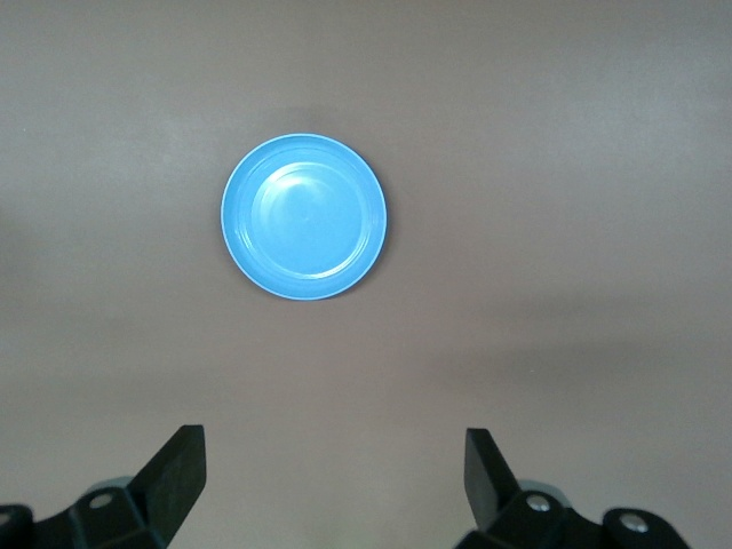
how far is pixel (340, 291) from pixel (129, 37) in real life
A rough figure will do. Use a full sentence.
The straight-line distance between pixel (129, 37) and pixel (340, 291) is 0.39 m.
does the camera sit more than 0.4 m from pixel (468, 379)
Yes.
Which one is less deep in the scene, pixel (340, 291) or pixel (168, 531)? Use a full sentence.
Of pixel (340, 291) and pixel (168, 531), the lower depth value goes to pixel (168, 531).
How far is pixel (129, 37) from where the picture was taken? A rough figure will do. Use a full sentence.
The depth of pixel (129, 37) is 0.52 m.
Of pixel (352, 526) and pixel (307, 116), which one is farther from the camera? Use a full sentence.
Between pixel (307, 116) and pixel (352, 526), the one lying at greater depth is pixel (352, 526).
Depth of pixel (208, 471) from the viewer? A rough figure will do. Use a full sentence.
Along the camera's viewing axis, pixel (208, 471) is 0.61 m out.
